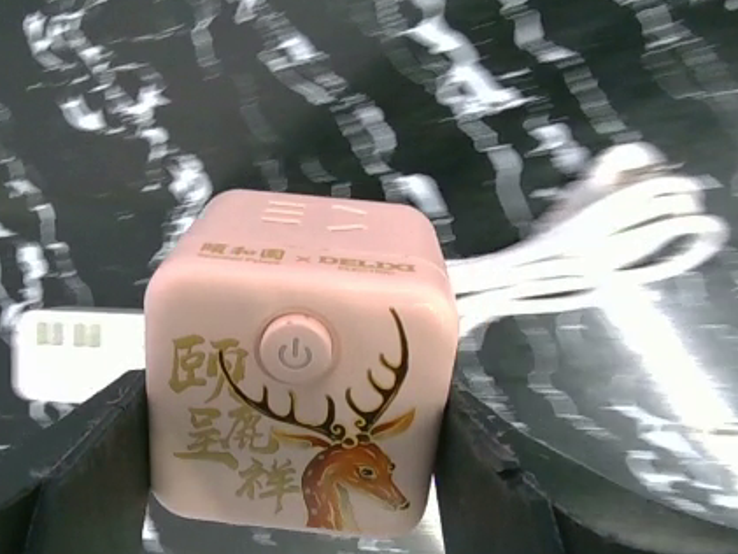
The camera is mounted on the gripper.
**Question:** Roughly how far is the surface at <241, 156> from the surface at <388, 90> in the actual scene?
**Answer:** 8.5 centimeters

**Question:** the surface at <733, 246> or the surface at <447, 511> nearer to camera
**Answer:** the surface at <447, 511>

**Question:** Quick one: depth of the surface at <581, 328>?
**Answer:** 35.2 centimeters

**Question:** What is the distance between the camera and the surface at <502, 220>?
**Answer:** 35.5 centimeters

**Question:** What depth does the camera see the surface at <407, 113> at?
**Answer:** 35.9 centimeters

